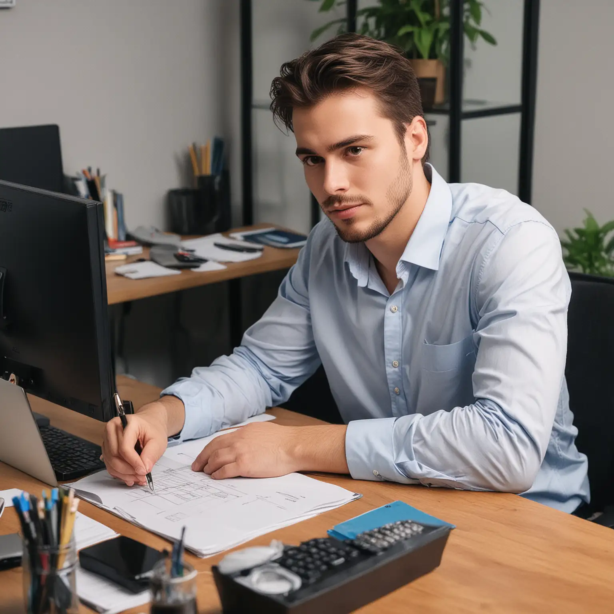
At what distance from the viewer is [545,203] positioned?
328 cm

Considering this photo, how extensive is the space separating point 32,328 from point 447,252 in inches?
26.0

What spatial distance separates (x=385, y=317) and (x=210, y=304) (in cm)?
204

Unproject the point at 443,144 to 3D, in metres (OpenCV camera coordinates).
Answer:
(0.45, -0.53, 2.81)

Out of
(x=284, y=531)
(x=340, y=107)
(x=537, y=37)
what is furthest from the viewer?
(x=537, y=37)

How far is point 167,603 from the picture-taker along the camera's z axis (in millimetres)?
743

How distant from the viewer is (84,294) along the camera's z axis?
116 centimetres

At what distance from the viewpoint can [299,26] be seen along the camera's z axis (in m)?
3.24

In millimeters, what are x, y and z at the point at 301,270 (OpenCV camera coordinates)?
(-11, -69, 1605)

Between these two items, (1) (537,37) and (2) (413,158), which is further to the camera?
(1) (537,37)

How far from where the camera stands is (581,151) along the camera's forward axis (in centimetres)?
314

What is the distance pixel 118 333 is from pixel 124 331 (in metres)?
0.03

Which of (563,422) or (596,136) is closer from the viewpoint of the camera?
(563,422)

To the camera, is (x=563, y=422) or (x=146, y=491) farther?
(x=563, y=422)

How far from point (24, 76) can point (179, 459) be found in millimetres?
1888

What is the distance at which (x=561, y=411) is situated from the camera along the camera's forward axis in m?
1.42

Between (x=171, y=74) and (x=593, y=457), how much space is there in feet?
7.26

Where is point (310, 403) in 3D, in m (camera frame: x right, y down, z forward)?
(0.01, 0.20, 1.81)

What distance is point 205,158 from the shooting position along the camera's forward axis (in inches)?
126

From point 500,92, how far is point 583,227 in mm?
597

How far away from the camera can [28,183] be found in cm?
258

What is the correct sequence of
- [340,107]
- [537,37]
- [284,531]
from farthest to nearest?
1. [537,37]
2. [340,107]
3. [284,531]

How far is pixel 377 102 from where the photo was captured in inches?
54.7
